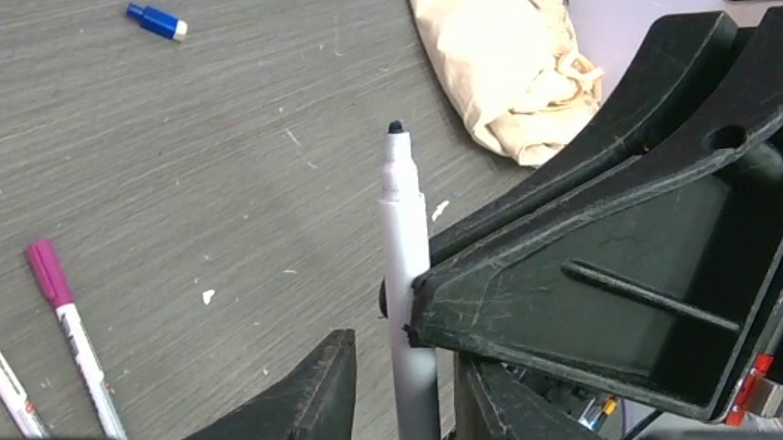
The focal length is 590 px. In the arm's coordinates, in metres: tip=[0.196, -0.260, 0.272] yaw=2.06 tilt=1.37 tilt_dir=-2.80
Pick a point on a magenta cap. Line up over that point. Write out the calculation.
Magenta cap: pixel (45, 263)
Spot straight below the gripper: (402, 343)
Offset right in the picture ≈ -0.079 m
Offset up in the picture ≈ 0.095 m
Picture right, in the arm's axes = (cos(yaw), sin(yaw)) = (cos(2.06), sin(2.06)) = (-0.470, 0.883)
Picture up, in the arm's axes = (-sin(yaw), cos(yaw)) = (-0.883, -0.470)
Move = offset right * picture right + offset up * picture up = -0.079 * (-0.470, 0.883) + 0.095 * (-0.883, -0.470) = (-0.047, -0.114) m
Target = tip + move = (0.196, -0.260) + (-0.047, -0.114) = (0.149, -0.374) m
Length of the move = sqrt((-0.047)^2 + (-0.114)^2) = 0.123 m
Lined up already (within 0.02 m)? 0.123 >= 0.02, so no
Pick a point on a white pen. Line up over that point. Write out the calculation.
White pen: pixel (402, 204)
Spot straight below the gripper: (402, 343)
Offset right in the picture ≈ -0.029 m
Offset up in the picture ≈ 0.011 m
Picture right, in the arm's axes = (cos(yaw), sin(yaw)) = (cos(2.06), sin(2.06)) = (-0.470, 0.883)
Picture up, in the arm's axes = (-sin(yaw), cos(yaw)) = (-0.883, -0.470)
Move = offset right * picture right + offset up * picture up = -0.029 * (-0.470, 0.883) + 0.011 * (-0.883, -0.470) = (0.004, -0.031) m
Target = tip + move = (0.196, -0.260) + (0.004, -0.031) = (0.200, -0.291) m
Length of the move = sqrt(0.004^2 + (-0.031)^2) = 0.031 m
Lined up already (within 0.02 m)? 0.031 >= 0.02, so no
